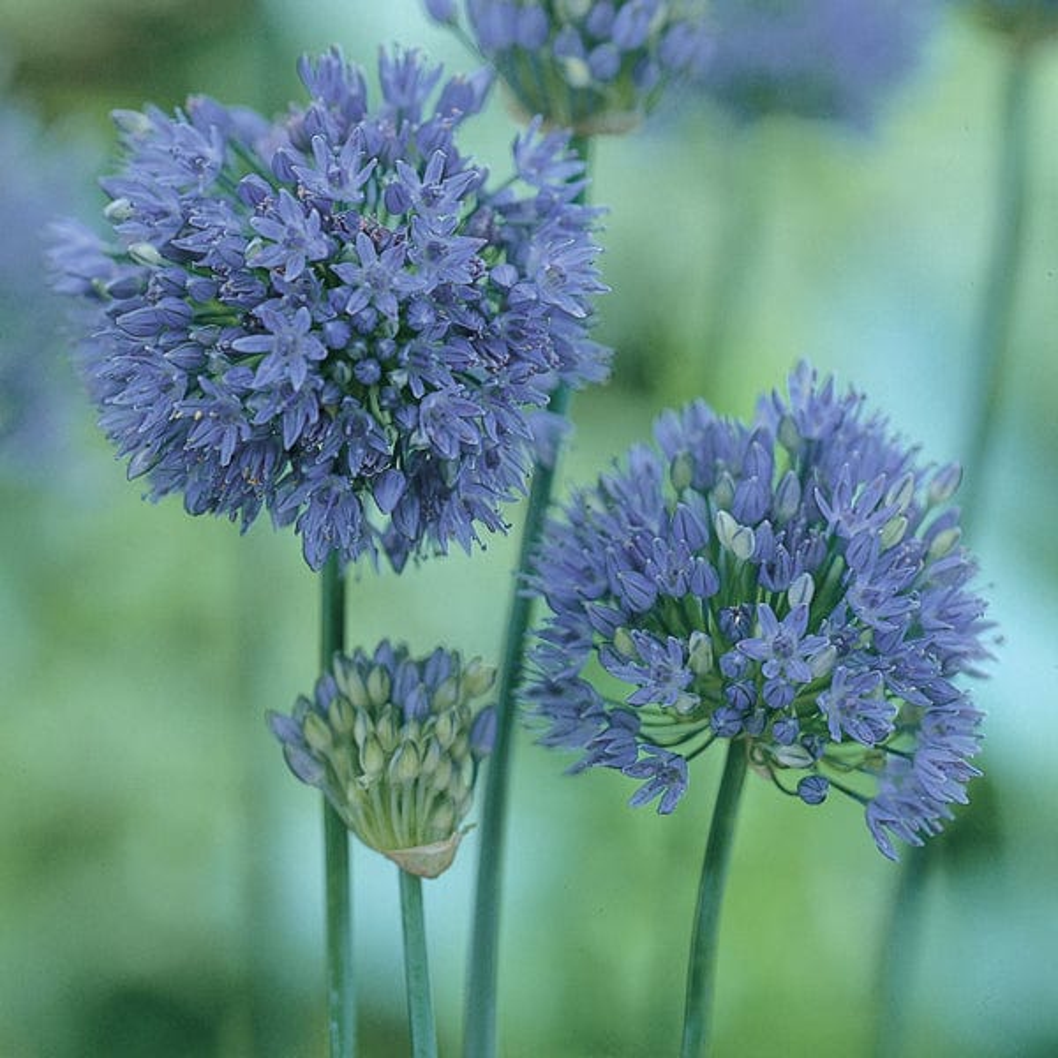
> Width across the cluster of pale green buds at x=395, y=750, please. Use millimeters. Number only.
19
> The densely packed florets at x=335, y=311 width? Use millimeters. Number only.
42
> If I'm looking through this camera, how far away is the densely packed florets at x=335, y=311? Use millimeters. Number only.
186
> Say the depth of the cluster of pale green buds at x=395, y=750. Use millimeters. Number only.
197
